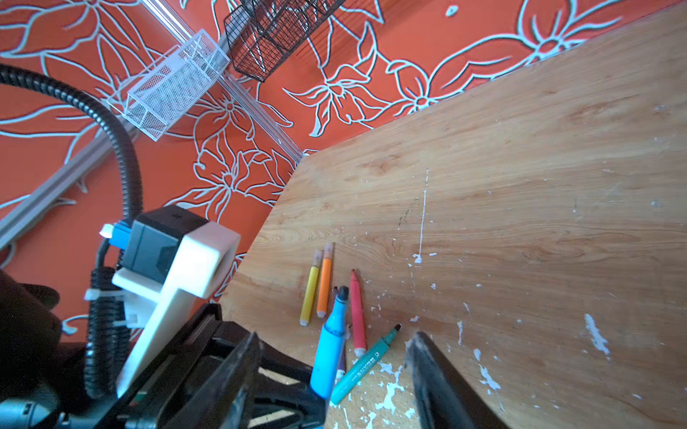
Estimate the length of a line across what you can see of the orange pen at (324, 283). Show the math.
Actual span ≈ 13.8 cm
Opposite edges: (321, 317), (329, 242)
Apparent span = √((329 - 321)² + (317 - 242)²) = 75 px
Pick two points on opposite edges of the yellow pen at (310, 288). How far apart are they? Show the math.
Actual span ≈ 14.2 cm
Opposite edges: (303, 325), (318, 250)
Apparent span = √((318 - 303)² + (325 - 250)²) = 76 px
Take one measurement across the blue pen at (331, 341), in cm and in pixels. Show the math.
Actual span ≈ 6.6 cm
Opposite edges: (319, 395), (345, 286)
Apparent span = √((345 - 319)² + (395 - 286)²) = 112 px
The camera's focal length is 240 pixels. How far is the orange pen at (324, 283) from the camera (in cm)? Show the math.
Depth = focal length · actual span / apparent span = 240 · 13.8 / 75 = 44.2 cm
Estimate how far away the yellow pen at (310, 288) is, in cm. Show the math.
Depth = focal length · actual span / apparent span = 240 · 14.2 / 76 = 44.8 cm
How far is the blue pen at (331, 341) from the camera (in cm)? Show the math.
Depth = focal length · actual span / apparent span = 240 · 6.6 / 112 = 14.1 cm
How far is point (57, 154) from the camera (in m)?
0.523
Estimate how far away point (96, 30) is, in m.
0.582
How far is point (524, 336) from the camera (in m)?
0.220
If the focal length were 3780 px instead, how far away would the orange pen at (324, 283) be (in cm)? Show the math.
Depth = focal length · actual span / apparent span = 3780 · 13.8 / 75 = 695.5 cm
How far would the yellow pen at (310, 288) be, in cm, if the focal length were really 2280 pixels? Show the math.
Depth = focal length · actual span / apparent span = 2280 · 14.2 / 76 = 426.0 cm
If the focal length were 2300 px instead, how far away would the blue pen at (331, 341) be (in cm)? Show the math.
Depth = focal length · actual span / apparent span = 2300 · 6.6 / 112 = 135.5 cm
